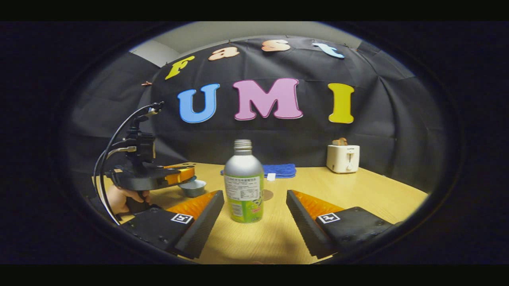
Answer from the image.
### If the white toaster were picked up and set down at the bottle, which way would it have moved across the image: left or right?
left

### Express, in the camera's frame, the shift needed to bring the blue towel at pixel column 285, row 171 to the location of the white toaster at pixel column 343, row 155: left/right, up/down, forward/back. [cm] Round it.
27 cm right, 8 cm up, 11 cm back

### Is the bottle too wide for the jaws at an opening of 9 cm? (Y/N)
N

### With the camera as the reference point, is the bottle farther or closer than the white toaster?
closer

